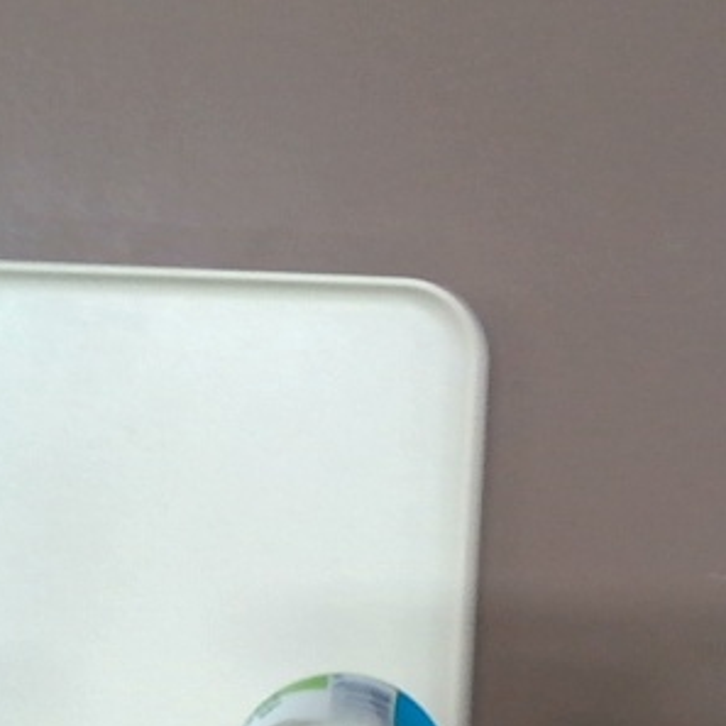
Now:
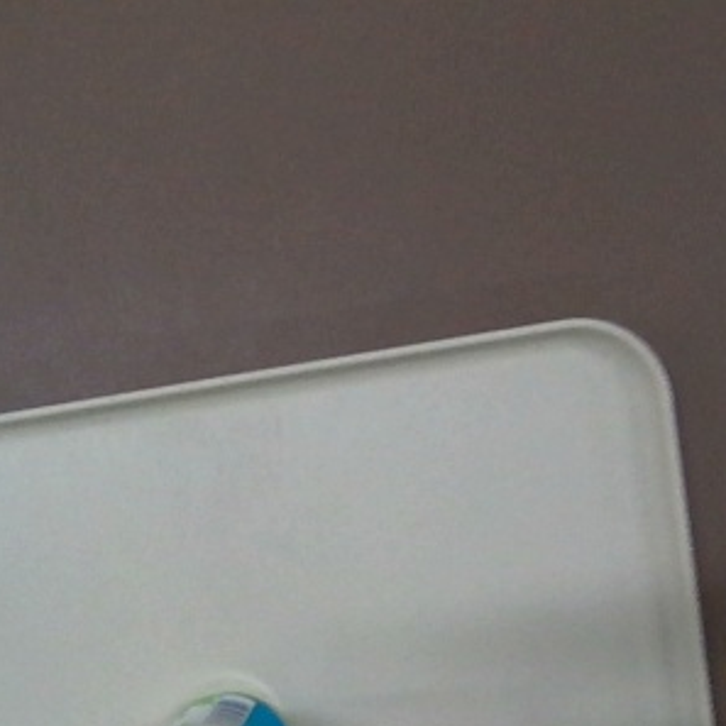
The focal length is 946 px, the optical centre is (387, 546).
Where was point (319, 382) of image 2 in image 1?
[183, 288]
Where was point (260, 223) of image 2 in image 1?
[156, 133]
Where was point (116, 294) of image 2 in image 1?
[13, 170]
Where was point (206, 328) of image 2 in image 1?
[91, 219]
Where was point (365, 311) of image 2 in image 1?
[236, 233]
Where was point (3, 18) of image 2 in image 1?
out of view
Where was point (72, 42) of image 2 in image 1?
out of view
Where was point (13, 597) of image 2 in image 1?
out of view
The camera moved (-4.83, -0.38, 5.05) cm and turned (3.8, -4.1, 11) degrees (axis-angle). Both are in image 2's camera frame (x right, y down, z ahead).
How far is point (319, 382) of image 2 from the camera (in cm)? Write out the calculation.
In image 1: (183, 288)
Lens distortion: small
With the camera's turn undone = (183, 288) rotated by (-3.8, 4.1, -11) degrees = (217, 393)
Parallax in x = 217 − 319 = -102 px
Pixels from centre = 217 − 387 = -170 px
Depth = (focal length × move right − pixels from centre × move ahead) ÷ parallax = (946 × (-4.83) − (-170) × 5.05) ÷ (-102) = (-4569.18 − (-858.5)) ÷ (-102) = -3710.68 ÷ (-102) = 36.4 cm
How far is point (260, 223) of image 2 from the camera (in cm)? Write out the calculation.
In image 1: (156, 133)
Lens distortion: small
With the camera's turn undone = (156, 133) rotated by (-3.8, 4.1, -11) degrees = (166, 254)
Parallax in x = 166 − 260 = -94 px
Pixels from centre = 166 − 387 = -221 px
Depth = (focal length × move right − pixels from centre × move ahead) ÷ parallax = (946 × (-4.83) − (-221) × 5.05) ÷ (-94) = (-4569.18 − (-1116.05)) ÷ (-94) = -3453.13 ÷ (-94) = 36.7 cm
